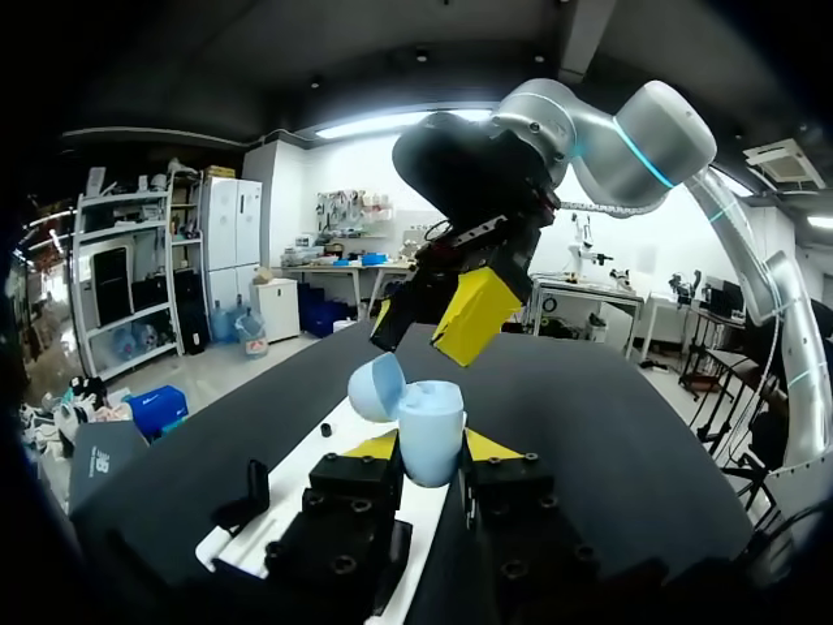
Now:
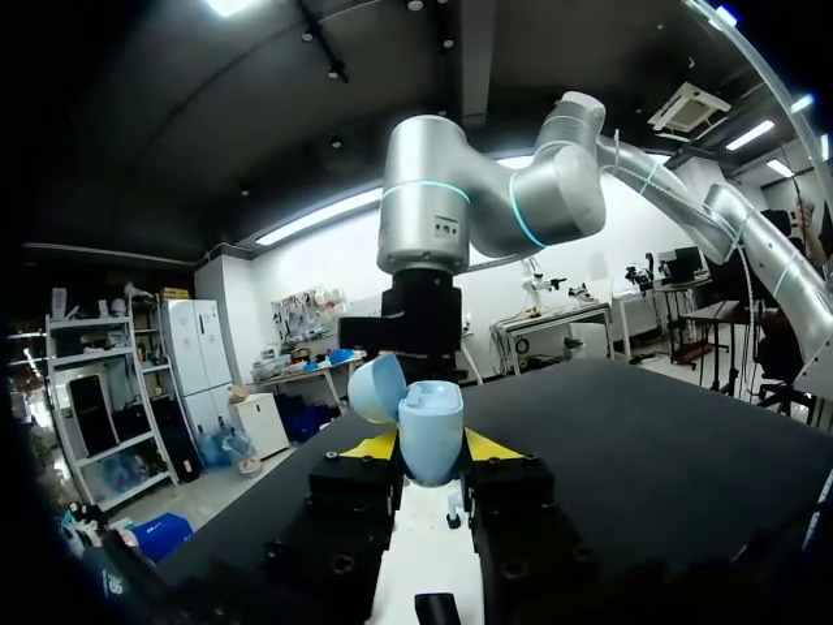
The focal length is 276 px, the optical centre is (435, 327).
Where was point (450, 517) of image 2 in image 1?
hidden
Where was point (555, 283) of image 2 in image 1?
[601, 258]
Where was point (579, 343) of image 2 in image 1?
[603, 323]
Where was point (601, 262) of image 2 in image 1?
[652, 257]
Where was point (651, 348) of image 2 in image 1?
[666, 359]
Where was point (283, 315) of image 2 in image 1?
[326, 208]
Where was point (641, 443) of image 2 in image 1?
[616, 453]
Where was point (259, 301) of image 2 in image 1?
[306, 190]
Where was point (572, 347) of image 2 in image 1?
[595, 324]
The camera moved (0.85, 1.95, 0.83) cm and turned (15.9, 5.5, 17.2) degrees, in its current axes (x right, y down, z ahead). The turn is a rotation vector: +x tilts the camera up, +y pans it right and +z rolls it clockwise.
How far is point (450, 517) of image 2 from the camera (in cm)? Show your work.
Same point in image 1: hidden, so can't triangulate
Estimated depth: about 18.9 cm
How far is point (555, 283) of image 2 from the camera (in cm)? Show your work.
Same point in image 1: (601, 258)
Lens distortion: too large to triangulate
Estimated depth: about 244.5 cm
